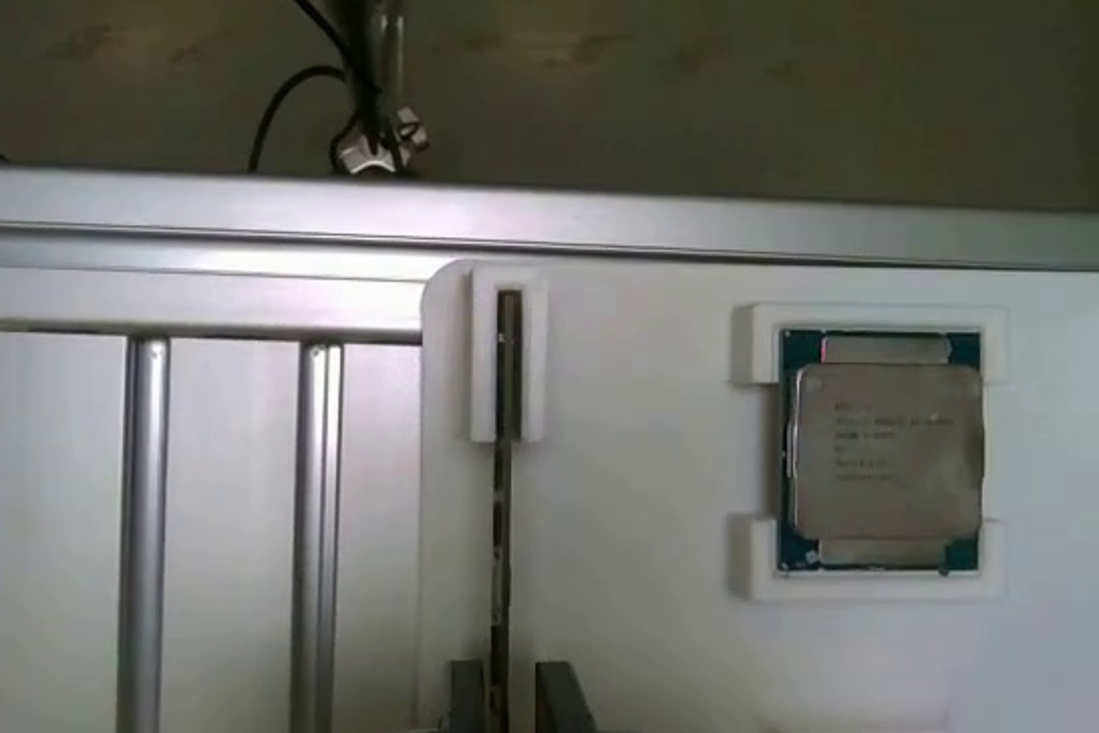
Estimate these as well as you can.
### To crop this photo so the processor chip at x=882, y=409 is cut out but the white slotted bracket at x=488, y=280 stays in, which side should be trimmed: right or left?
Right.

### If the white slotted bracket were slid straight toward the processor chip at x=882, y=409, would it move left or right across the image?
Right.

